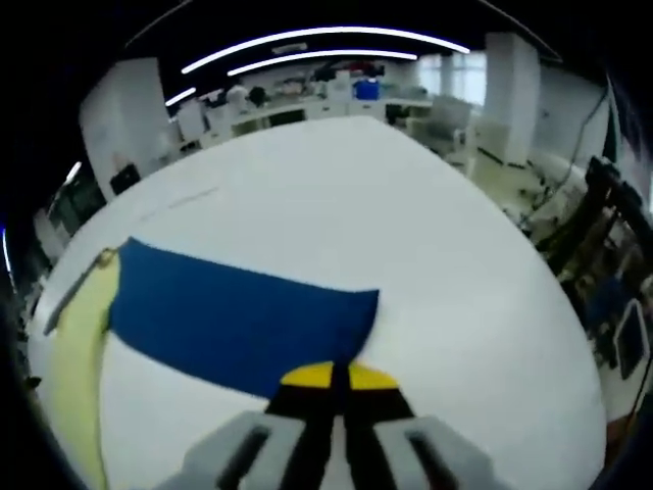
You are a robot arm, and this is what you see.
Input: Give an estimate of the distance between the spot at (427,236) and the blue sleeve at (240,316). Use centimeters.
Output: 18.2 cm
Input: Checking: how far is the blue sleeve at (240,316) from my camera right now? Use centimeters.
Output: 15.0 cm
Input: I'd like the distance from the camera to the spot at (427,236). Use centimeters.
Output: 19.6 cm
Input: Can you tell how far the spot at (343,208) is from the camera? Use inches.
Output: 9.4 in
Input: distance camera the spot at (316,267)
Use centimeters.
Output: 18.1 cm
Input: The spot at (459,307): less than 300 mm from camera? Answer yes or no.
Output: yes
